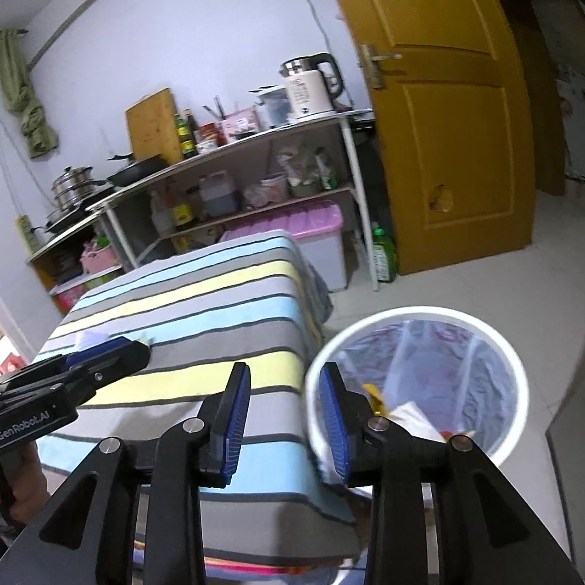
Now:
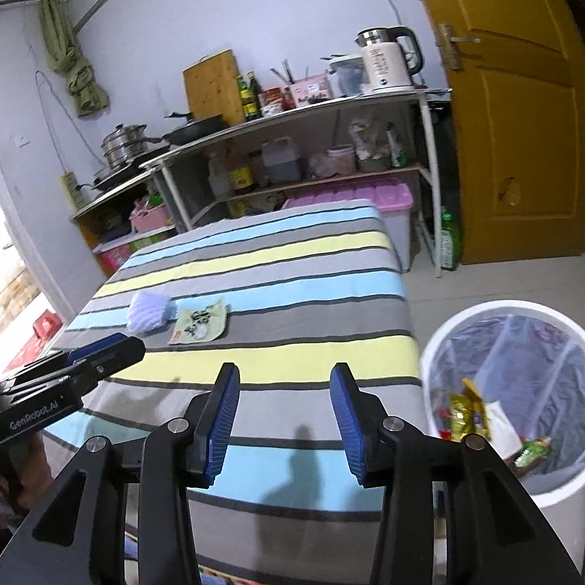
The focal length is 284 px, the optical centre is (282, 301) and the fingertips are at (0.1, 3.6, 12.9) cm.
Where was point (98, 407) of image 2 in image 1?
[69, 431]
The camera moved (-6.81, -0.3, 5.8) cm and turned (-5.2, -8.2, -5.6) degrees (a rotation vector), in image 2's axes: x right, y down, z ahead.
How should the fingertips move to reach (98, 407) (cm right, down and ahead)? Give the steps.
In image 1: (69, 431)
Lens distortion: too large to triangulate
Estimated depth ~ 25.7 cm
Right of the camera ~ -21.1 cm
Down from the camera ~ 12.2 cm
Offset = (right, down, depth) - fingertips = (-21.1, 12.2, 25.7) - (0.1, 3.6, 12.9) = (-21.2, 8.6, 12.8) cm
Between the fingers? no
